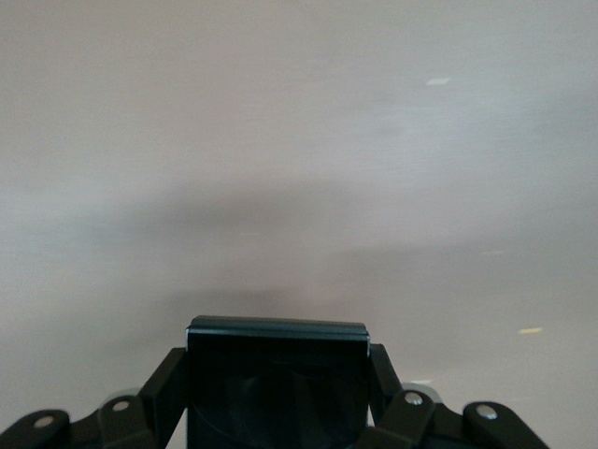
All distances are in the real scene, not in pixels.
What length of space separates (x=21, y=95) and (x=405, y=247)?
0.915ft

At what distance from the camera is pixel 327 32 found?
9.04 inches

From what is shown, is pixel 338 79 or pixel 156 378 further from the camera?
pixel 338 79

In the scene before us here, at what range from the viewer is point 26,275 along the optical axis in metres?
0.26

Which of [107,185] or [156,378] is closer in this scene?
[156,378]

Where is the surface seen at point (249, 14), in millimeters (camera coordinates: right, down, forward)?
(-33, -136, 230)

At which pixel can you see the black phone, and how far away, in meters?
[278, 373], 0.143 meters

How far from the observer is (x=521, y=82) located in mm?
228

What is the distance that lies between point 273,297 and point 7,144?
0.21m

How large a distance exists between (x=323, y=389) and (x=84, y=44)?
25.7cm

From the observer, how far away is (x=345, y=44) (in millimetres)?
230

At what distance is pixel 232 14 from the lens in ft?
0.76

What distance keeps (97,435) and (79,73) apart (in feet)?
0.76

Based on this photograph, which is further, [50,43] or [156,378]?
[50,43]

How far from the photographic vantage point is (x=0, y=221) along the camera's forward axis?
9.97 inches

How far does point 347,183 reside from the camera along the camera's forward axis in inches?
9.48

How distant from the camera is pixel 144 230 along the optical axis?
0.25 m

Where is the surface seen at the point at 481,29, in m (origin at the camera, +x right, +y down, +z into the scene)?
(0.114, -0.124, 0.226)
